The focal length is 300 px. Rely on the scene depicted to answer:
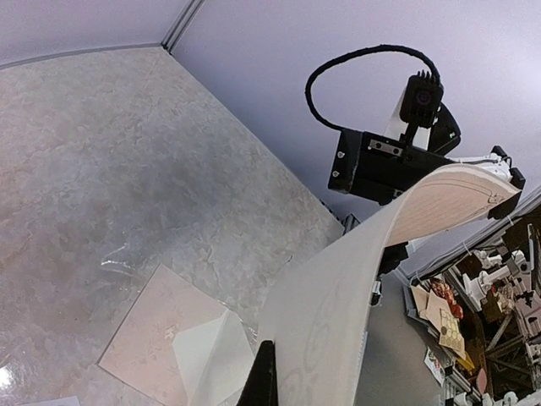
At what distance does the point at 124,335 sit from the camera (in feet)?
0.927

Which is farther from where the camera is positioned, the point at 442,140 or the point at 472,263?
the point at 472,263

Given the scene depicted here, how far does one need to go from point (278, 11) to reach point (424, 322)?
0.912m

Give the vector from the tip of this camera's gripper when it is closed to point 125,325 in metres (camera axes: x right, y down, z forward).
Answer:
(-0.166, 0.086, 0.197)

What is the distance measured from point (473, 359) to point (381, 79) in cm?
318.8

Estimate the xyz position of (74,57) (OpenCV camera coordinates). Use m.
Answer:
(-0.399, -0.296, 0.465)

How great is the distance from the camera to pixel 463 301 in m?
1.164

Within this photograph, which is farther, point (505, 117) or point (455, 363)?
point (455, 363)

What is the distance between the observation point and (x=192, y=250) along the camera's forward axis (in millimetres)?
416

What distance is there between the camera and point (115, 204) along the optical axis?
1.225 feet

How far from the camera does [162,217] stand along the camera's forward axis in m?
0.415

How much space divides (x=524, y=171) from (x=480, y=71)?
0.286 meters

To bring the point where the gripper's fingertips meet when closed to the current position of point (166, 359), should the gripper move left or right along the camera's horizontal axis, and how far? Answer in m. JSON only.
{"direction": "left", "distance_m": 0.121}

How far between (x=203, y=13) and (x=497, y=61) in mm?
779

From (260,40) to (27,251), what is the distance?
2.284 feet

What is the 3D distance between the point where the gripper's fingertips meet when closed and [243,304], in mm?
340

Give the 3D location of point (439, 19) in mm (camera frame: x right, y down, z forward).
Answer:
(388, -426, 523)

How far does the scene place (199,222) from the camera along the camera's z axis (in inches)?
18.05

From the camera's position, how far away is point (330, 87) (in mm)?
693

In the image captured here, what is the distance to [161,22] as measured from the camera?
2.199 ft

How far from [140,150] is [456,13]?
2.413 feet

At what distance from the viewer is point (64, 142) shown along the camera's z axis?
363mm

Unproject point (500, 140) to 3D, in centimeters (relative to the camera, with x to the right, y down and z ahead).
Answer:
(57.1, -15.7, 58.4)

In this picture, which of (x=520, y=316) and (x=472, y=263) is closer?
(x=472, y=263)

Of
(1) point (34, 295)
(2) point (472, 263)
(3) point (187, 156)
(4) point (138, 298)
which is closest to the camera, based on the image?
(1) point (34, 295)

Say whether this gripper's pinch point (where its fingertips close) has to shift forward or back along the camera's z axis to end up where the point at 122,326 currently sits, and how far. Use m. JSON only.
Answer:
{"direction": "forward", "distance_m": 0.193}

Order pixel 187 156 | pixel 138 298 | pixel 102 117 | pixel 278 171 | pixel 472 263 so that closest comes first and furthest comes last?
pixel 138 298 → pixel 102 117 → pixel 187 156 → pixel 278 171 → pixel 472 263
